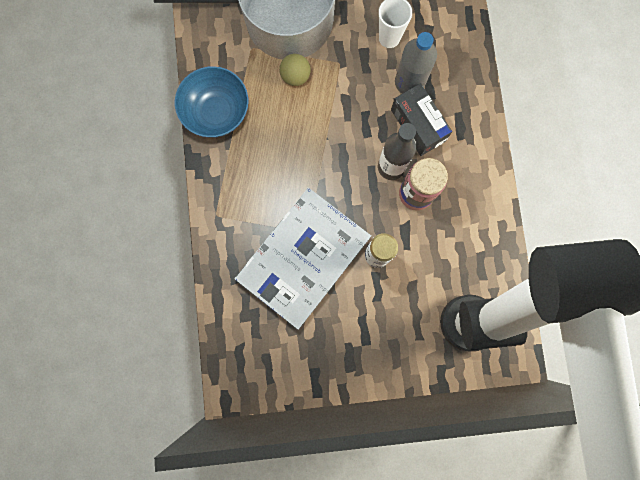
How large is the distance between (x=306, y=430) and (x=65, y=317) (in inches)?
46.41

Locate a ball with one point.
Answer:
[294,69]

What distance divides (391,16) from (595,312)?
84.1cm

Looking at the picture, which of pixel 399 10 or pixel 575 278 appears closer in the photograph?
pixel 575 278

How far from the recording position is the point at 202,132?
1.219 meters

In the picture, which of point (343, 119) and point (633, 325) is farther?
point (633, 325)

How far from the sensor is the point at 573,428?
1.757 meters

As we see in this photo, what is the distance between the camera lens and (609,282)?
0.606m

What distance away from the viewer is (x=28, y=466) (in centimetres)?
174.6

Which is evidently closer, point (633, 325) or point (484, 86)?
point (484, 86)

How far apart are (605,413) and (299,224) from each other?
70.4 cm

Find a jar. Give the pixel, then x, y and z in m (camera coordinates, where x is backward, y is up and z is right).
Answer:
(423,184), at (-1.071, 0.103, 0.193)

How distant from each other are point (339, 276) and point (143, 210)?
91.3 cm

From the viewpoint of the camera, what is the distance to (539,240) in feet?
6.035

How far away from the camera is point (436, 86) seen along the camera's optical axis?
4.129 ft

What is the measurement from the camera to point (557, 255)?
621 millimetres

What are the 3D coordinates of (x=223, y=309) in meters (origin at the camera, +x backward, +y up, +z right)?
(-1.191, -0.144, -0.200)

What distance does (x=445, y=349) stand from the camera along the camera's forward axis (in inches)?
46.40

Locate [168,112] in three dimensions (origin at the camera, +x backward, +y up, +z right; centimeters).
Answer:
(-190.3, 42.2, -50.1)
